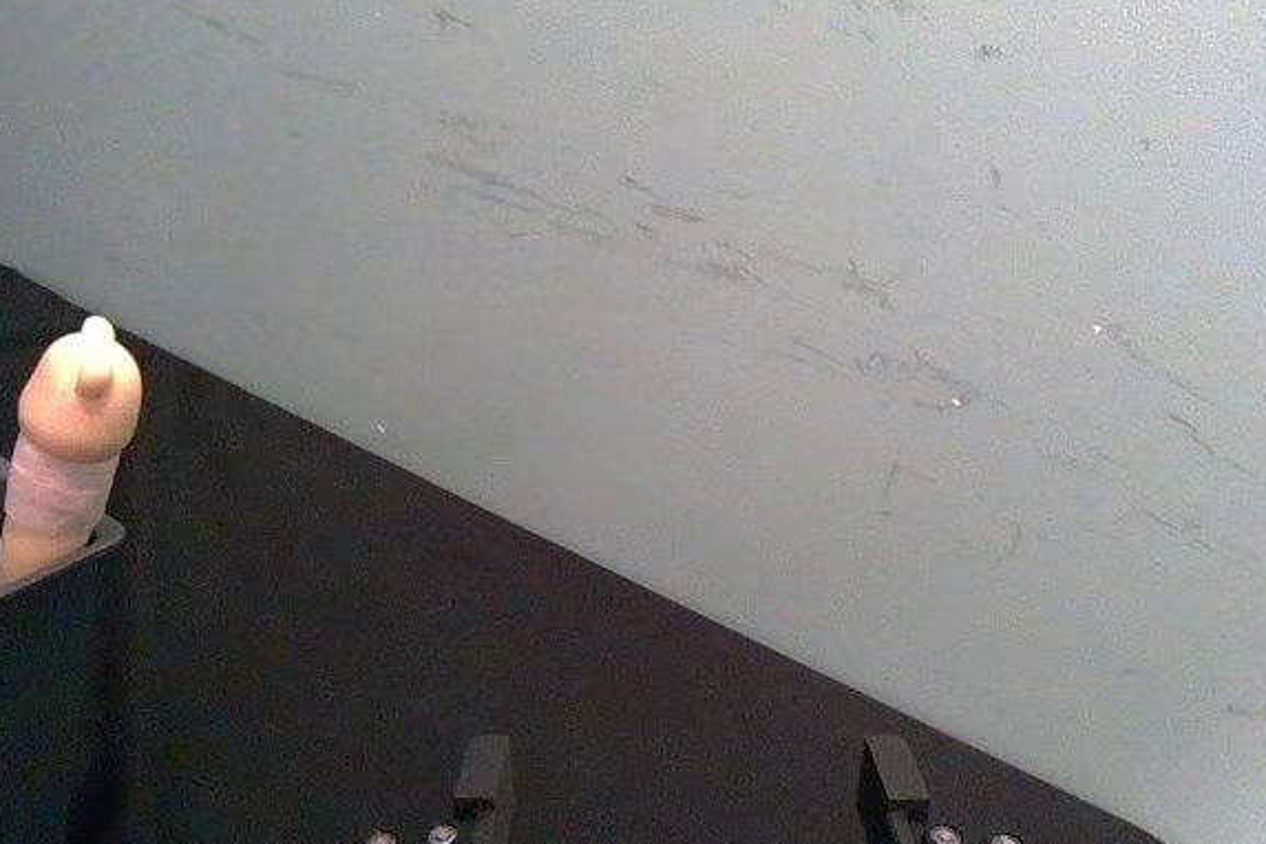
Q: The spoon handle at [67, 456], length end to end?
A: 4.6 centimeters
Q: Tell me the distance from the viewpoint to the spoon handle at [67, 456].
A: 14.6 centimeters
